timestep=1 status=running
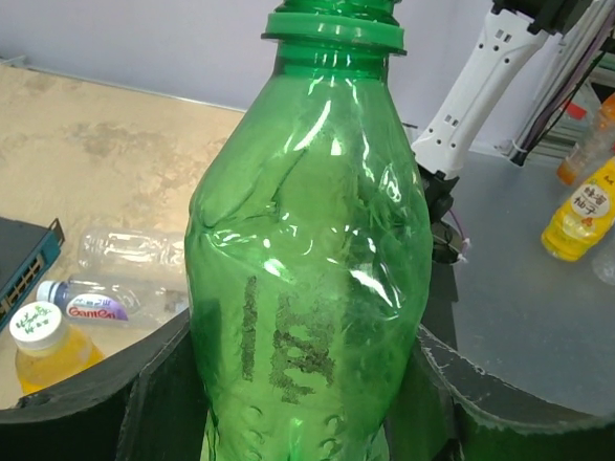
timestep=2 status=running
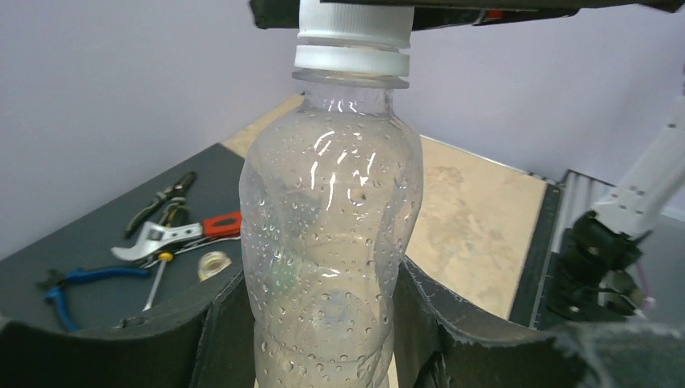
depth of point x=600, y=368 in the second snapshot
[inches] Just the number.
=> 1.3
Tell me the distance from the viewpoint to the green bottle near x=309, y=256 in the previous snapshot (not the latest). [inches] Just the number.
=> 3.6
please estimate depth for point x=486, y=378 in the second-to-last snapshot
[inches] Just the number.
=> 3.3
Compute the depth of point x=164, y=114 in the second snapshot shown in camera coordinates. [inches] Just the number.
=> 26.6
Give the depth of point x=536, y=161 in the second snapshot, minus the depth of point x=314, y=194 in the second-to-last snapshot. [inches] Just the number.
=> 28.9
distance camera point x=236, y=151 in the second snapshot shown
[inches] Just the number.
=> 32.2
